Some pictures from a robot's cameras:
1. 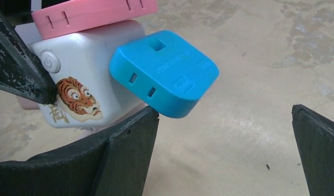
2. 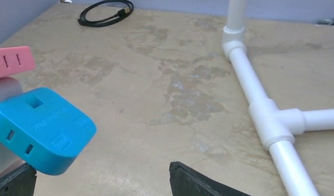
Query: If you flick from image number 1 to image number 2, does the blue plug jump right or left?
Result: left
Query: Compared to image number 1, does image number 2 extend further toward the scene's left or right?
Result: right
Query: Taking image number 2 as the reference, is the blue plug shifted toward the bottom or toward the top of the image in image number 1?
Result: toward the top
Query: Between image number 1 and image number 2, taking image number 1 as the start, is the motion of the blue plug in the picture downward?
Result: yes
